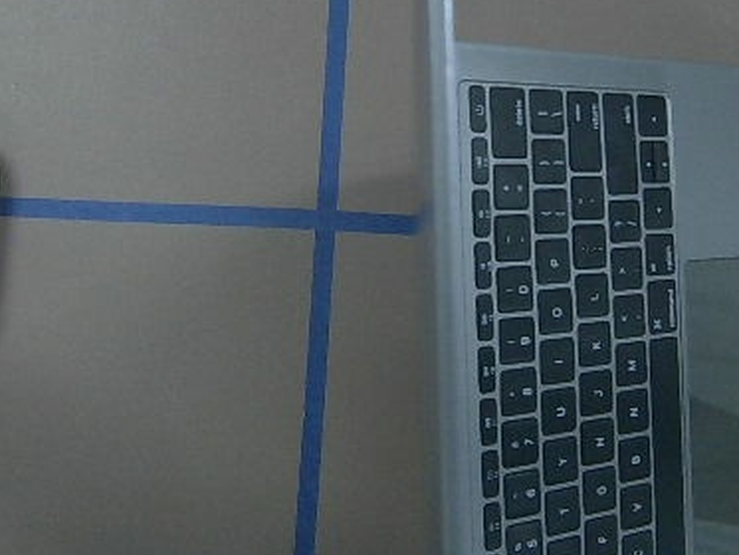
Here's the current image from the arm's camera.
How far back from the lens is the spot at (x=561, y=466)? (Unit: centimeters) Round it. 39
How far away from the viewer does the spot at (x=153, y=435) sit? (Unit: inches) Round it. 18
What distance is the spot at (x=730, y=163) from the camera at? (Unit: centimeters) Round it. 42
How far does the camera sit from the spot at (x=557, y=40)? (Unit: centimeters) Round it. 44
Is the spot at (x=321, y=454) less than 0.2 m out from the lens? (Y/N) N
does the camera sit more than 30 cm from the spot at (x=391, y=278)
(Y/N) Y
